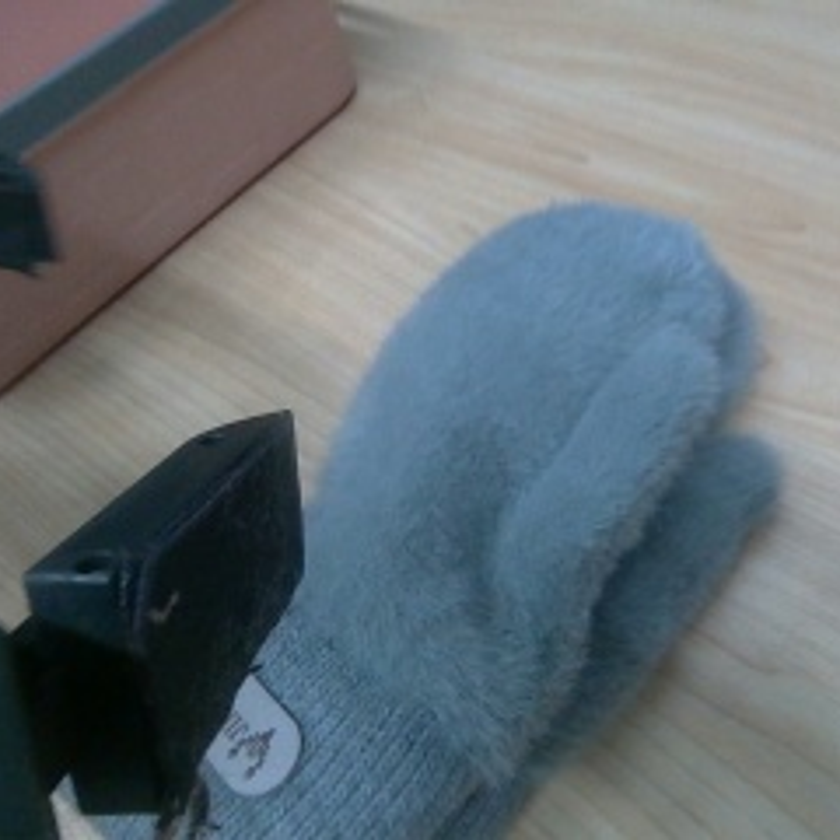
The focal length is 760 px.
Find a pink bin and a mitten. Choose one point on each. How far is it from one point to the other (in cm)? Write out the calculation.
Pink bin: pixel (127, 106), depth ≈ 28.8 cm
Mitten: pixel (540, 474), depth ≈ 20.3 cm
Difference across the image ≈ 20.7 cm
Depth difference = 28.8 − 20.3 = 8.5 cm
Total distance = √(difference across the image² + depth difference²) = √(20.7² + 8.5²) = 22.4 cm
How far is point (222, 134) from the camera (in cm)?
32.8
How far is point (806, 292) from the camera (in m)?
0.28
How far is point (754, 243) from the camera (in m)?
0.29
